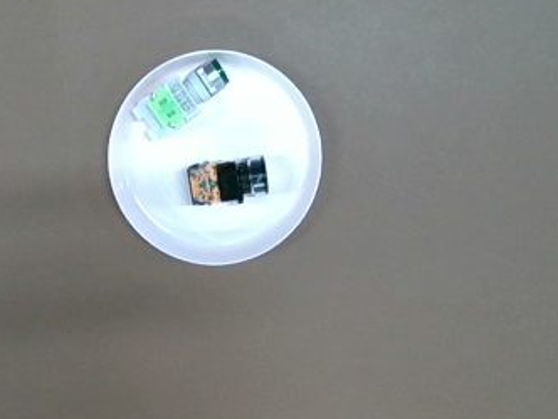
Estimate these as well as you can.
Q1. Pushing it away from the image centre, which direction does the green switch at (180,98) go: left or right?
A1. left

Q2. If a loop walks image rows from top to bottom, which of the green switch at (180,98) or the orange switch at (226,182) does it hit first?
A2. the green switch

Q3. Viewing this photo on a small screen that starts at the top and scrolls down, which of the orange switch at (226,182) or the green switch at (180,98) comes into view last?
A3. the orange switch

